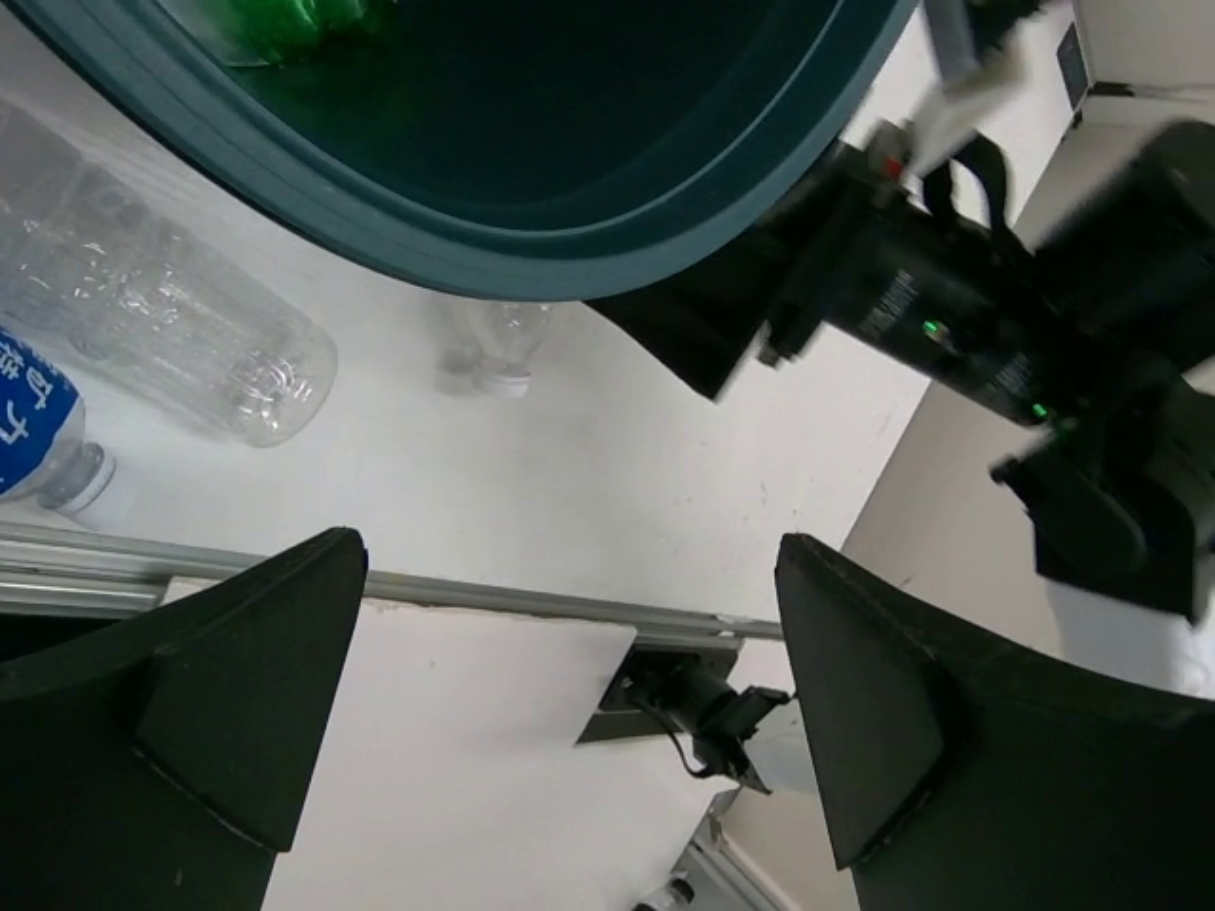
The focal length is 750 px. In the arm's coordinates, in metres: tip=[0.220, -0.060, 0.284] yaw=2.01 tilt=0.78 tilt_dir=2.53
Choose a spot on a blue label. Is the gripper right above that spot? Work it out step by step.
Blue label: pixel (40, 397)
Going straight down, the gripper lands at: (210, 285)
Offset right in the picture ≈ -0.069 m
Offset up in the picture ≈ -0.027 m
Picture right, in the arm's axes = (cos(yaw), sin(yaw)) = (cos(2.01), sin(2.01)) = (-0.425, 0.905)
Picture up, in the arm's axes = (-sin(yaw), cos(yaw)) = (-0.905, -0.425)
Move = offset right × picture right + offset up × picture up = -0.069 × (-0.425, 0.905) + (-0.027) × (-0.905, -0.425) = (0.054, -0.051) m
New position = tip + move = (0.220, -0.060) + (0.054, -0.051) = (0.274, -0.111) m
Distance to move = √(0.054² + (-0.051)²) = 0.074 m
Lined up (within 0.02 m)? 0.074 ≥ 0.02, so no
